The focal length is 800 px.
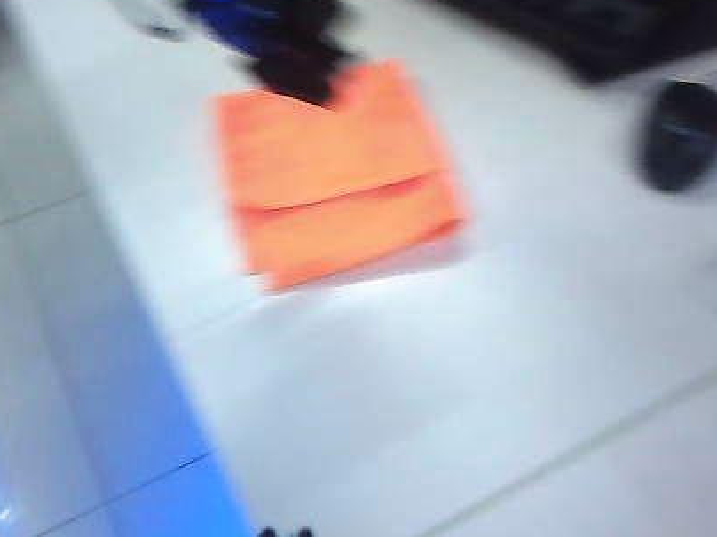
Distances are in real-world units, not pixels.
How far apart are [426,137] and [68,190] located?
1266 mm

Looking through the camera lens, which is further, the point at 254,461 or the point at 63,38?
the point at 63,38

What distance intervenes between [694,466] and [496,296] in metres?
0.15

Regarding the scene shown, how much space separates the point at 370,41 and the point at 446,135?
125 millimetres

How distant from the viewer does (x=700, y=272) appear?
526 mm

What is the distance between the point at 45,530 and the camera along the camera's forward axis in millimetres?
1261

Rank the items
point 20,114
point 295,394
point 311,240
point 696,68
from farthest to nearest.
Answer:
point 20,114 → point 696,68 → point 311,240 → point 295,394

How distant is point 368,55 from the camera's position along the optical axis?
659mm

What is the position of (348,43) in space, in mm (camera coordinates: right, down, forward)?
(-8, -189, 668)

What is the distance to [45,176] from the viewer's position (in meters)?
1.69

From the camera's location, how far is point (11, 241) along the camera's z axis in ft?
5.21

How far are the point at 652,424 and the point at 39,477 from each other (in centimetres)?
110.8

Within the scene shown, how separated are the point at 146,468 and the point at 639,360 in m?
1.00

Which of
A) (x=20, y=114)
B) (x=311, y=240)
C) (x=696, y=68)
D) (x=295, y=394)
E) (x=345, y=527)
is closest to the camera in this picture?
(x=345, y=527)

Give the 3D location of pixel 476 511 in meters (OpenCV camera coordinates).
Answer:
(0.063, 0.129, 0.439)

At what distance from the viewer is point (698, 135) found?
551 millimetres

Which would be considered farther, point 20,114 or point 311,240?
point 20,114

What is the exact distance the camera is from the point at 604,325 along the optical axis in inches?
19.84

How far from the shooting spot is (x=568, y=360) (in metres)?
0.49

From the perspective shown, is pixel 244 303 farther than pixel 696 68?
No

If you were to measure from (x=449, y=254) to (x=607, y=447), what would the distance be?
0.16 meters

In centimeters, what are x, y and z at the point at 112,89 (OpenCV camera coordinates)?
(-19.6, -14.3, 63.8)

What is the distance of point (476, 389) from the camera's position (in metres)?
0.48
